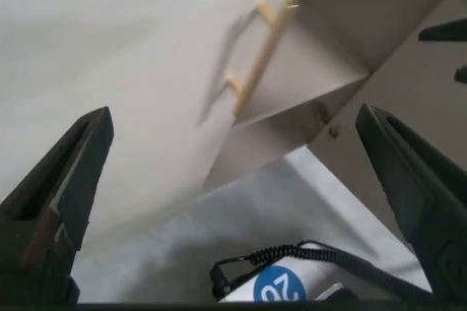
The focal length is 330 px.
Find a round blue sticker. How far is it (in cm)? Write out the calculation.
Position in the image: (277, 286)
Edge pixels: (255, 283), (301, 283)
Span in the image = 301 - 255 = 46 px
Actual span ≈ 7.9 cm
Depth = focal length · actual span / span in the image = 330 · 7.9 / 46 = 56.7 cm
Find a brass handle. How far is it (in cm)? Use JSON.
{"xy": [279, 20], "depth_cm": 25.0}
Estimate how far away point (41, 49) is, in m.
0.18
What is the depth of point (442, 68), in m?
0.56
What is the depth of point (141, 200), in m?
0.54
